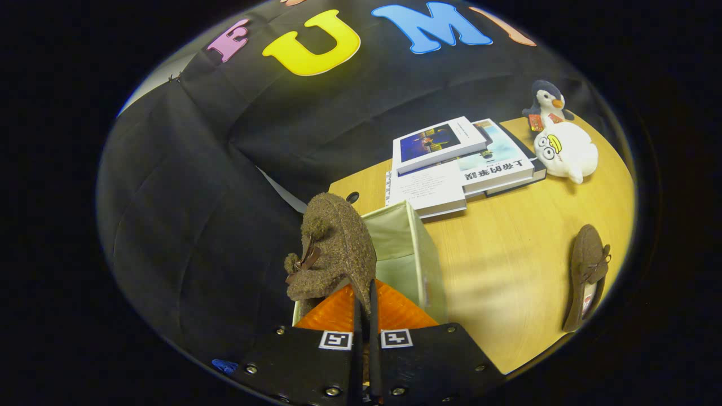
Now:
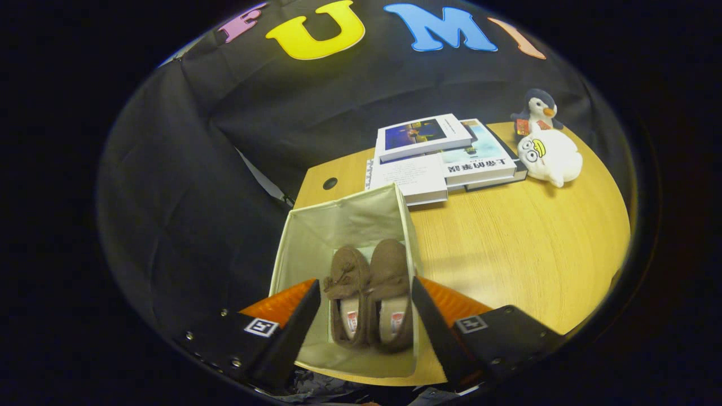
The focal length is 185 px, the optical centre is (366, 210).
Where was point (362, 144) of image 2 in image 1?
[380, 156]
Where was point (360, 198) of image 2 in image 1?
[375, 216]
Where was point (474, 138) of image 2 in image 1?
[488, 141]
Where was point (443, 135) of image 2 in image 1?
[457, 141]
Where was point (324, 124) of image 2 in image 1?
[340, 138]
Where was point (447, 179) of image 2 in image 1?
[464, 187]
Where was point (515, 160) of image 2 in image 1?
[533, 159]
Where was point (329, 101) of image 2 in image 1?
[341, 116]
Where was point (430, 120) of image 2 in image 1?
[442, 126]
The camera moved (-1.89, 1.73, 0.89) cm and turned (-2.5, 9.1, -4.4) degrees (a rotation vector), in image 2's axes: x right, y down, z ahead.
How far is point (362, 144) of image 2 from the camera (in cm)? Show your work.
Match in image 1: (380, 156)
Lens distortion: too large to triangulate
Depth ≈ 71.6 cm
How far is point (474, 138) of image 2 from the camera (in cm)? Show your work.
Match in image 1: (488, 141)
Lens distortion: too large to triangulate
Depth ≈ 38.0 cm
